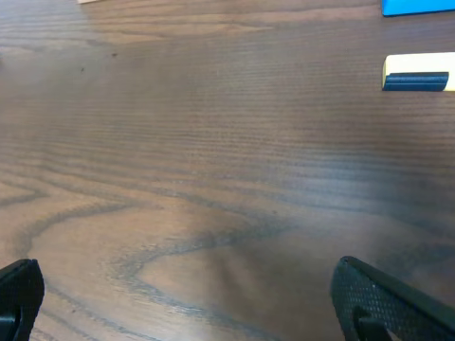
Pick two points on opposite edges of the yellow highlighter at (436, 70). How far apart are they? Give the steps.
Physical size: about 2.3 cm
Endpoints: (436, 53), (436, 90)
Apparent size = 90 - 53 = 37 px
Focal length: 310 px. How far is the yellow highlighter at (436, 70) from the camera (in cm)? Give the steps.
Depth = focal length * physical size / apparent size = 310 * 2.3 / 37 = 19.3 cm
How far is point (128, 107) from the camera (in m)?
0.278
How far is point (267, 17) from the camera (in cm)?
28.1
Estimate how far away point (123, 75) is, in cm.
30.2
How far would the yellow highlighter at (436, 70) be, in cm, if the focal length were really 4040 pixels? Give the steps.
Depth = focal length * physical size / apparent size = 4040 * 2.3 / 37 = 251.1 cm
